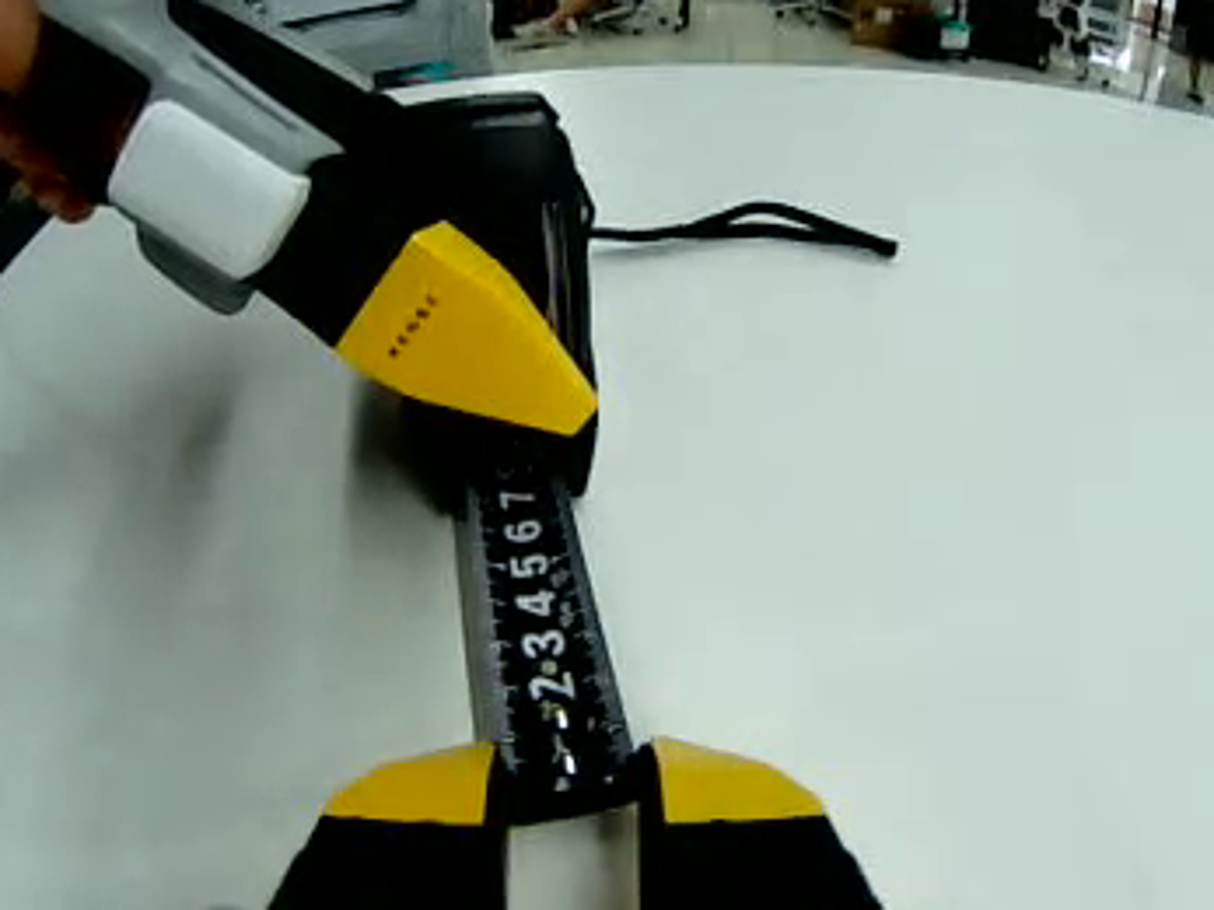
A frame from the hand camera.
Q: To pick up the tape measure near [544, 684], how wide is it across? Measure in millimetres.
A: 25 millimetres.
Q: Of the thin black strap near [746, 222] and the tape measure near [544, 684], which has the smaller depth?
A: The tape measure.
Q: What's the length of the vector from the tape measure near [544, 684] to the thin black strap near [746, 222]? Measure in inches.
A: 8.4 inches.
